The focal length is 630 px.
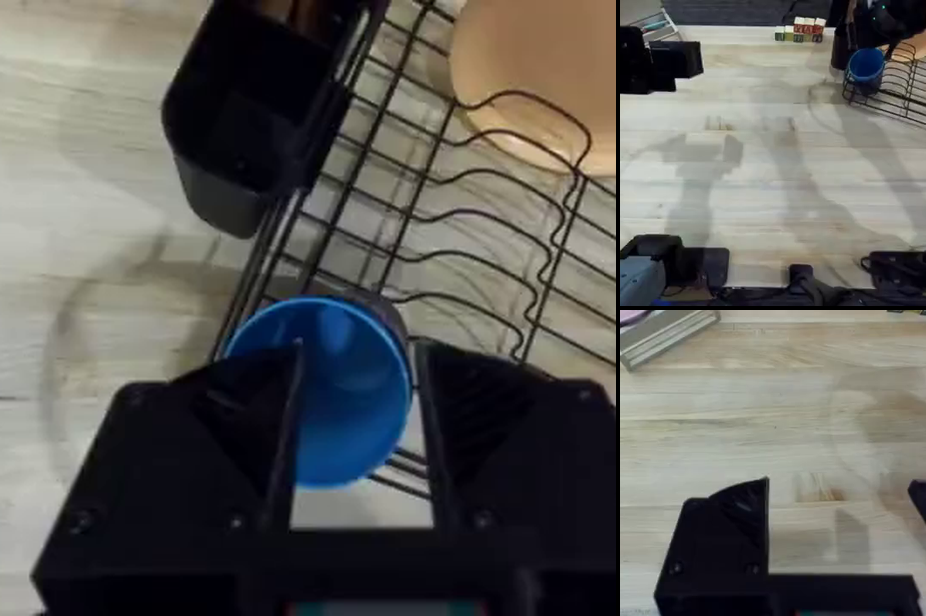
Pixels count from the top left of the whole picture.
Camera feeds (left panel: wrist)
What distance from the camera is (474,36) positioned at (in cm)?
35.8

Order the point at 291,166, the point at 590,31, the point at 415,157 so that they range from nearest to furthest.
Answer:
the point at 291,166, the point at 590,31, the point at 415,157

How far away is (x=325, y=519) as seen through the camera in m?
0.38

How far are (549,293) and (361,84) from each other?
0.19 metres

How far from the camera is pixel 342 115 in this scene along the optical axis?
359 mm

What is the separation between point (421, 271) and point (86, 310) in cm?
20.4

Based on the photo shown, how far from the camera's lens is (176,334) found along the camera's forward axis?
1.206ft

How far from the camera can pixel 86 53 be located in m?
0.36

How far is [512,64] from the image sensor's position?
0.38m

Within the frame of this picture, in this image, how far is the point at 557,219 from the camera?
17.03 inches

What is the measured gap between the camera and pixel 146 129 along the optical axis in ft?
1.21

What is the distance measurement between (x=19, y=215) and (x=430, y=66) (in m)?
0.27

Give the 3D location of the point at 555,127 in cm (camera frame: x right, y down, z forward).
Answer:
(16.4, -12.0, 40.2)

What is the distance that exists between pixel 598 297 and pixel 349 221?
0.19m

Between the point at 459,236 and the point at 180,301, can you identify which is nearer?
the point at 180,301

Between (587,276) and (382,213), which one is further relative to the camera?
(587,276)

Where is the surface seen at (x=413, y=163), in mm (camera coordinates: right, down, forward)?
(70, -96, 408)
